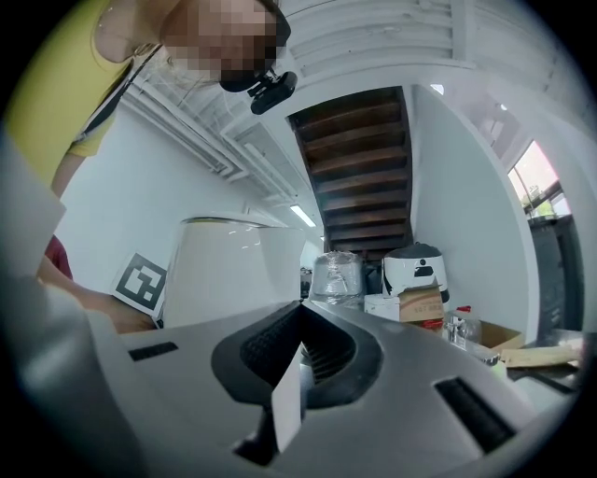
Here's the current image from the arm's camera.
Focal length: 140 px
- Please determine whether point (232, 153) is closer to the camera than point (368, 136). Reply YES or NO.
- NO
- Is it point (201, 147) or point (413, 154) that's closer to the camera? Tell me briefly.
- It's point (413, 154).
- What's the distance to point (338, 203) from the camera position? Tell me briefly.
- 6.4 ft from the camera.
- Where along the depth axis is point (197, 138), counting from the camera? Tell me briefly.
- Roughly 4.6 ft.
